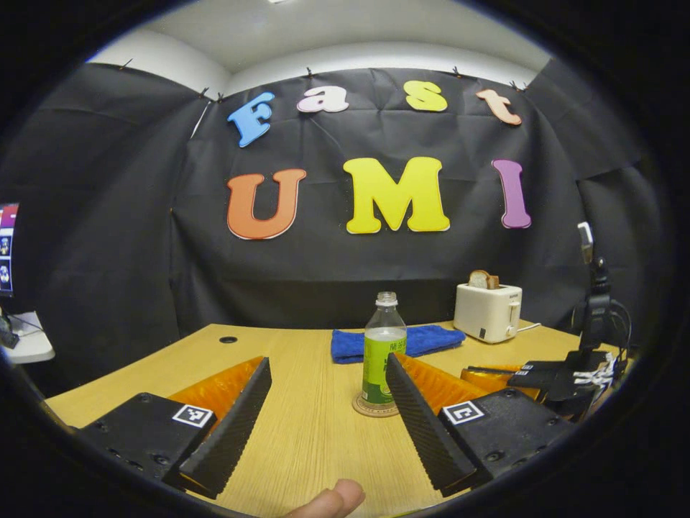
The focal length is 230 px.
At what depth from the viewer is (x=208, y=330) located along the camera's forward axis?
566 millimetres

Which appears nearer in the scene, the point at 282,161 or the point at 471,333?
the point at 471,333

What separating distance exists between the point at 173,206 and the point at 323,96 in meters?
0.794

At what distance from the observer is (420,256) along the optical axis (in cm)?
67.0

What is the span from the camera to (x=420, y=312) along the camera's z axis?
26.71 inches

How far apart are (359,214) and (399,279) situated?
25.3cm

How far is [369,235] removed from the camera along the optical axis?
675mm

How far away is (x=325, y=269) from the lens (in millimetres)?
667

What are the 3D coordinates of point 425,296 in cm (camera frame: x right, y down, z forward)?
(25.2, 13.2, 67.4)

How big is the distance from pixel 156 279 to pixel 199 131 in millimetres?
780

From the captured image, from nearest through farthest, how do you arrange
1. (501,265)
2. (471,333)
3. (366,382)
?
(366,382), (471,333), (501,265)

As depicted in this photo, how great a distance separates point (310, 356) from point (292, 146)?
2.539 feet

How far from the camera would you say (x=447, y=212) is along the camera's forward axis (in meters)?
0.675

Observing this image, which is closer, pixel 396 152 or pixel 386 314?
pixel 386 314

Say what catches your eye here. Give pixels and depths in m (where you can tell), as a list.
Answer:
- wooden table (305, 424): 0.223 m
- water bottle (383, 352)

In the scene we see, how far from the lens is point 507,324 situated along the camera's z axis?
44.4cm

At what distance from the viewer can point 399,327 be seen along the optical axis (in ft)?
0.886

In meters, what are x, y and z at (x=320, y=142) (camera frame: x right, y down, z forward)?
(-0.078, -0.472, 0.716)
